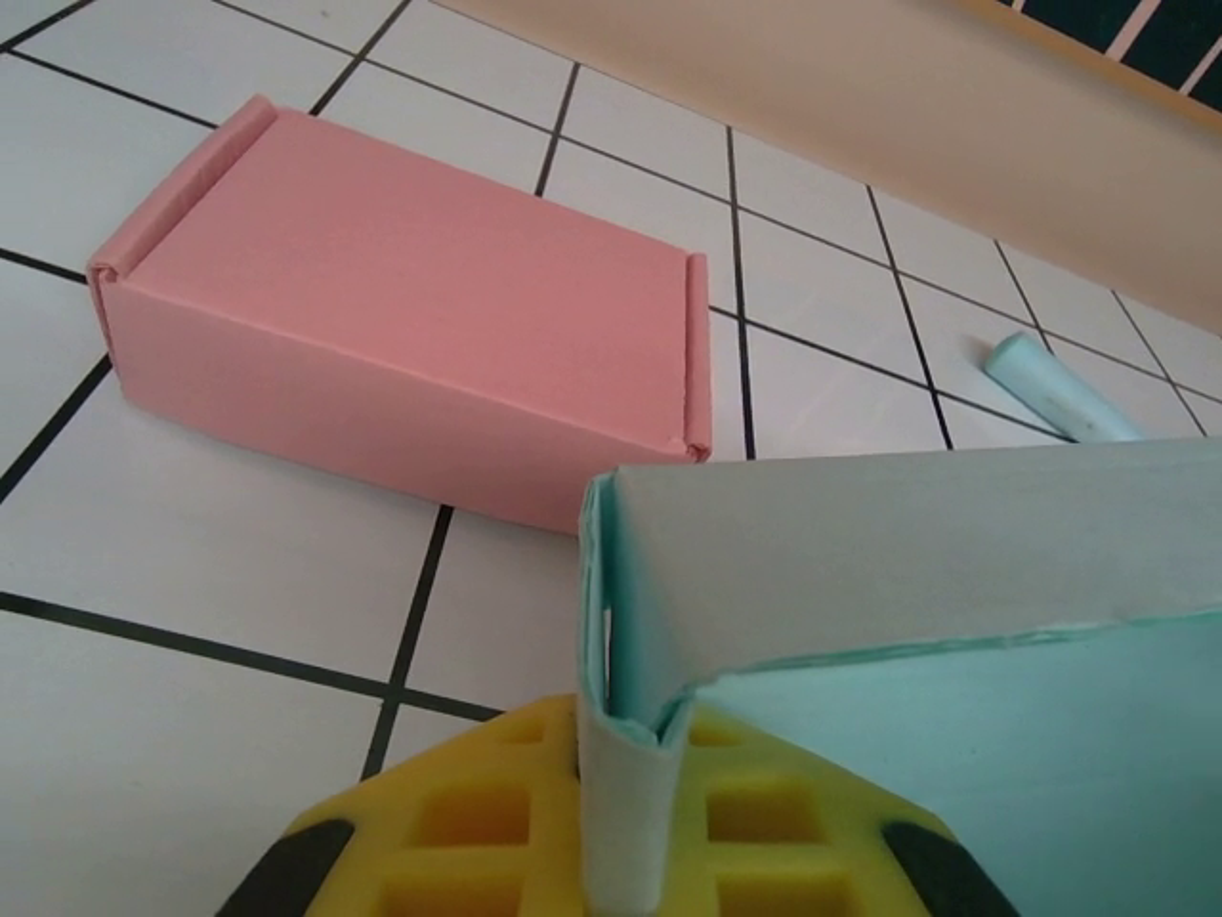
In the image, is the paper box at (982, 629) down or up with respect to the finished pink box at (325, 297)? down
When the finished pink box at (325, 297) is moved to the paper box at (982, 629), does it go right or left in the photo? right
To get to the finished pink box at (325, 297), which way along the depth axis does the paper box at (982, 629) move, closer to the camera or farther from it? farther
